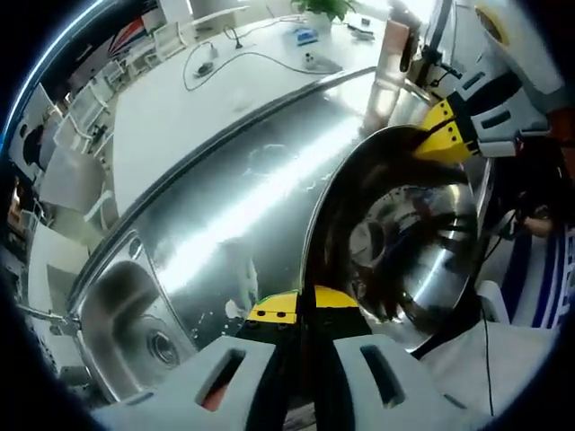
The wet drainboard at (243, 206) and the spot at pixel (246, 87) sit about 387 mm from each other.
The camera is separated from the spot at pixel (424, 290) by 148 mm.
In this photo, of the spot at pixel (344, 243) and the wet drainboard at (243, 206), the more distant one is the wet drainboard at (243, 206).
